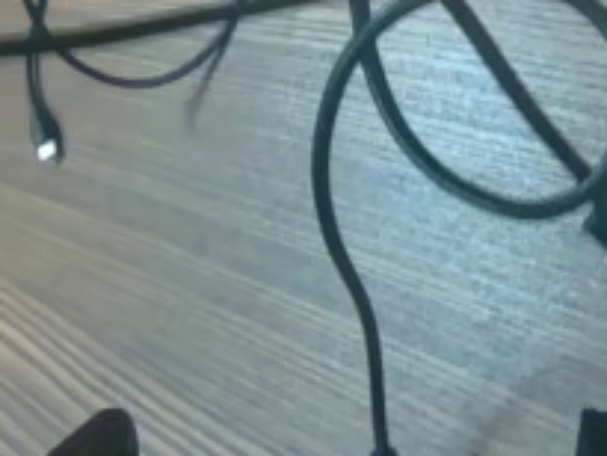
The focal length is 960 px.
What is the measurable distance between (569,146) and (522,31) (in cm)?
3.9

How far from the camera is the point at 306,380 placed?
29.8 centimetres

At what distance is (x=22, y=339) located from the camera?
1.318ft

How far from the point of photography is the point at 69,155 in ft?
1.333

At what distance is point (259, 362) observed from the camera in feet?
1.026

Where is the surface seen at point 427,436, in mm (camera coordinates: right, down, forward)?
(34, 56, 267)

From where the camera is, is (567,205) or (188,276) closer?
(567,205)

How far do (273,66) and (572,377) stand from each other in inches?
6.00

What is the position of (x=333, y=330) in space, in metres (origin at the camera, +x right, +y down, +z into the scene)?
(0.010, 0.030, 0.295)

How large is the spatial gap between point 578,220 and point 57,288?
0.223 metres

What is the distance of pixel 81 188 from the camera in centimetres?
39.5

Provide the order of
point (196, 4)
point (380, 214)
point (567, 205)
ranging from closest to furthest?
point (567, 205), point (380, 214), point (196, 4)

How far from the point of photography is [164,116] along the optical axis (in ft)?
1.210

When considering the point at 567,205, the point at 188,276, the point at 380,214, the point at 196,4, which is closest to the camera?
the point at 567,205

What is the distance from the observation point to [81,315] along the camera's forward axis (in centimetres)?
37.9

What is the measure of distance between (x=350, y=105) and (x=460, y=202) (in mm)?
56

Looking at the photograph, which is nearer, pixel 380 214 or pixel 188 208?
pixel 380 214

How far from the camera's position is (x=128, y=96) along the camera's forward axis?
0.387m

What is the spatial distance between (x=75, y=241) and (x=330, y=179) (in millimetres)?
131

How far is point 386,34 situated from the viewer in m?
0.302

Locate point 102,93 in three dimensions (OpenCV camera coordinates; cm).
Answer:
(-8.2, -5.6, 39.9)

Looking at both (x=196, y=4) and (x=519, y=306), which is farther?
(x=196, y=4)

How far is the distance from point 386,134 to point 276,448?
101 mm
